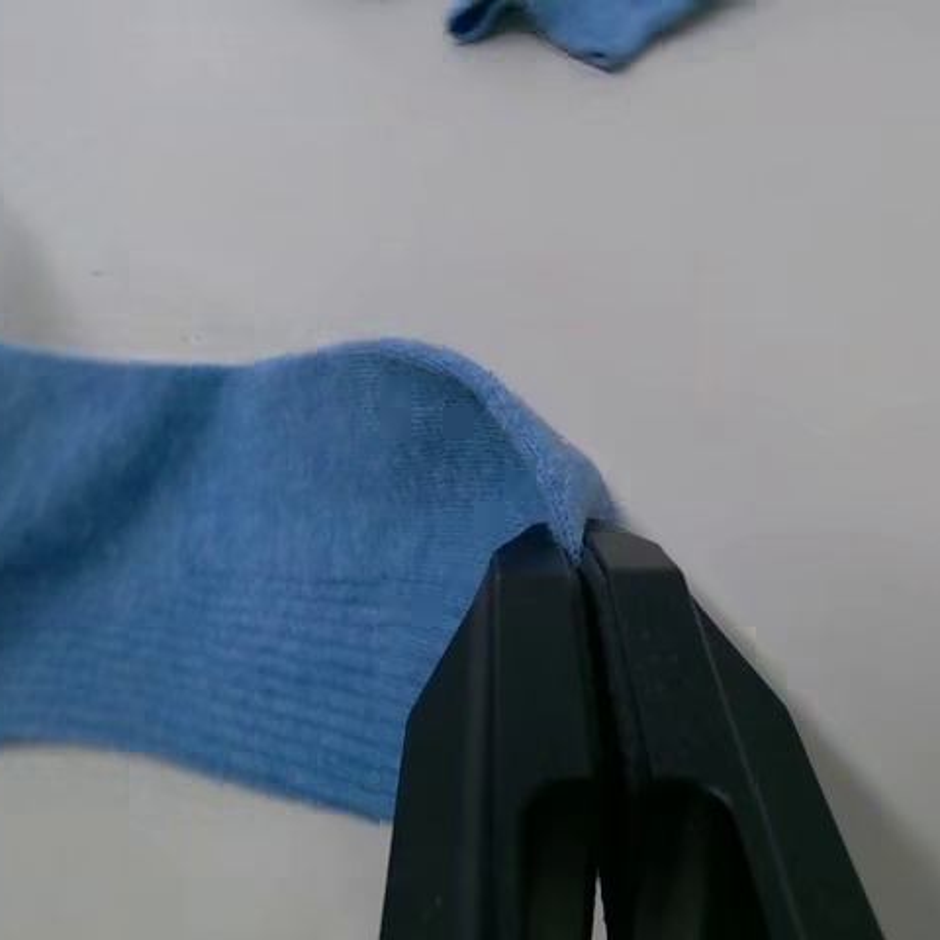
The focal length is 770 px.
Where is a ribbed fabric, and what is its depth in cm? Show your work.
Pixel: (212, 568)
Edge pixels: (245, 367), (245, 782)
Size in the image = 782 - 367 = 415 px
True size ~ 7.2 cm
Depth = focal length * true size / size in the image = 770 * 7.2 / 415 = 13.4 cm
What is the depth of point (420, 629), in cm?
11.0
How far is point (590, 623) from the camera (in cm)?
7.3
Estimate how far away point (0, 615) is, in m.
0.14
